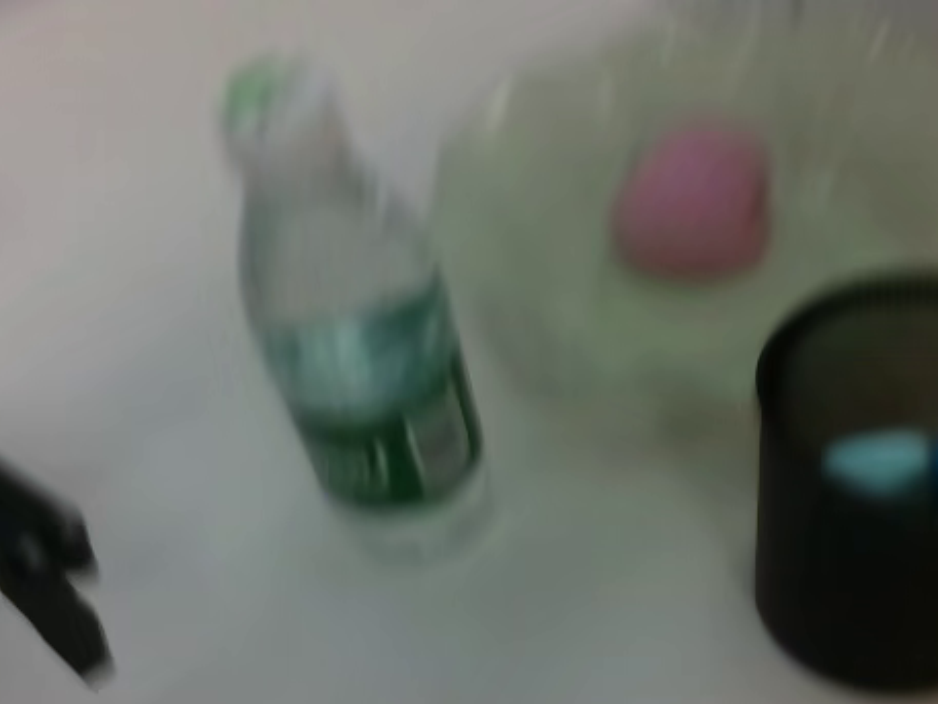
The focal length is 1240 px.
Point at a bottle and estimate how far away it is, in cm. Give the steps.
Position in the image: (364, 360)
Edges: (254, 333), (440, 274)
Span in pixels = √((440 − 254)² + (333 − 274)²) = 195 px
Real span ≈ 5.8 cm
Distance = focal length × real span / span in pixels = 1240 × 5.8 / 195 = 36.9 cm
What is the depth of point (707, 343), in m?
0.45
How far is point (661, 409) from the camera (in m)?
0.45
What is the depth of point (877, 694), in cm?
36.4
